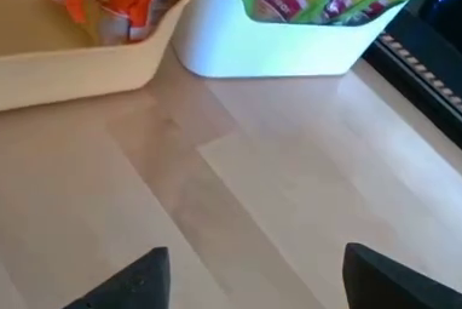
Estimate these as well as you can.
Distance between end-effector fingertips and the white tray near (282, 36)? In cm, please. Round it. Tell me briefly. 25 cm away.
